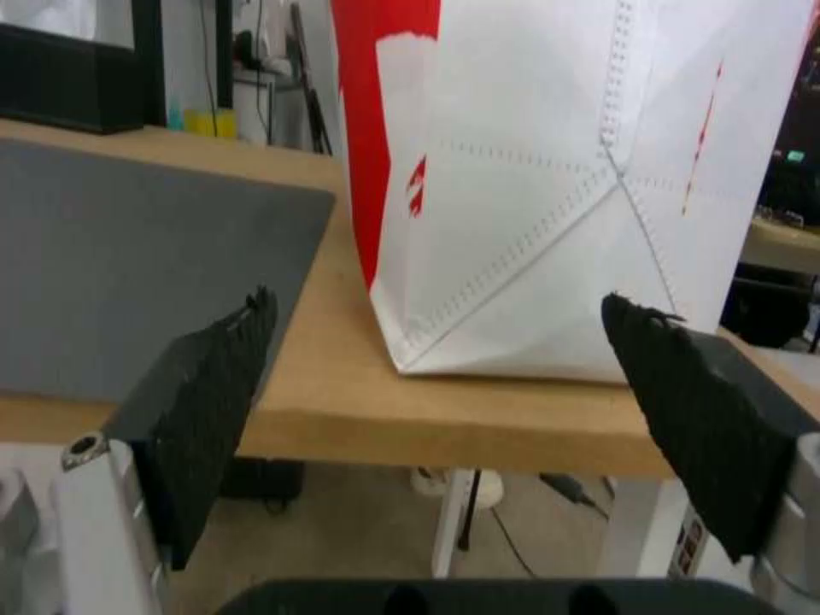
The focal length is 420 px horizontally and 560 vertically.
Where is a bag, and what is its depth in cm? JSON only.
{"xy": [530, 214], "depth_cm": 20.8}
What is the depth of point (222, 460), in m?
0.094
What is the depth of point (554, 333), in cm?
22.1
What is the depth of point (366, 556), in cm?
108.9
